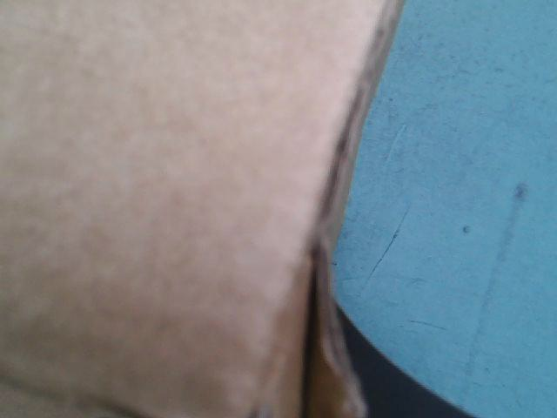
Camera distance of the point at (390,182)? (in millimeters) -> Roughly 239 mm from the viewpoint.
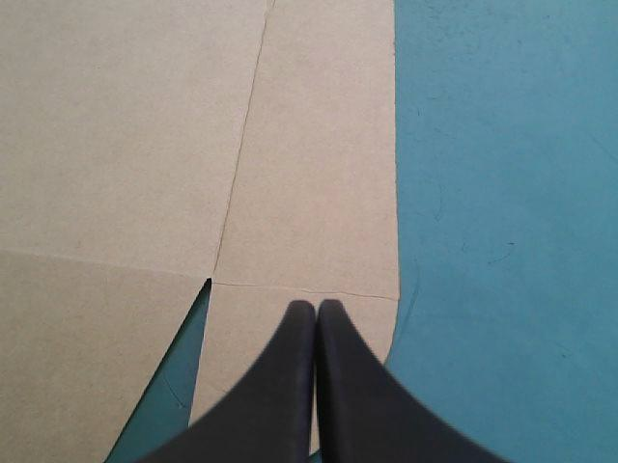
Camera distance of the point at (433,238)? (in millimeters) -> Roughly 276 mm from the viewpoint.
